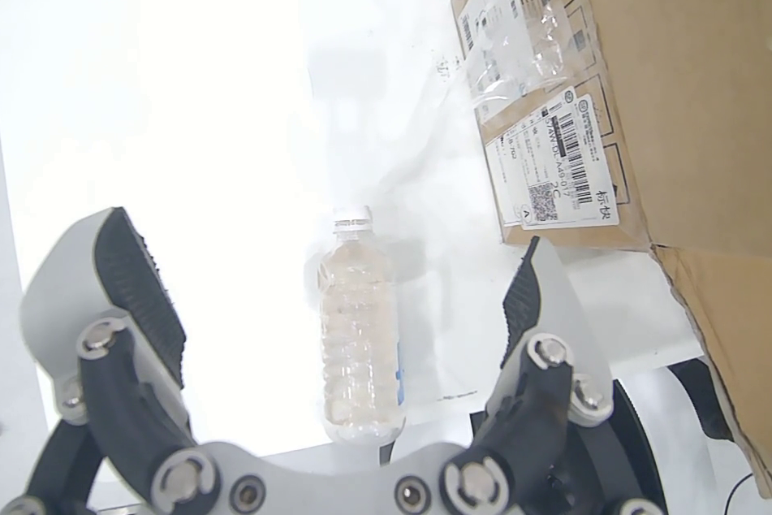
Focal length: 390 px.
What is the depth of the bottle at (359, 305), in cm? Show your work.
Actual span ≈ 17.7 cm
Opposite edges: (355, 207), (365, 443)
Apparent span = √((365 - 355)² + (443 - 207)²) = 236 px
Depth = focal length · actual span / apparent span = 390 · 17.7 / 236 = 29.2 cm
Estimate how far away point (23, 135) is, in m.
0.333
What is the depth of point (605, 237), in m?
0.218
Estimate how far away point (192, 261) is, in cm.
33.9
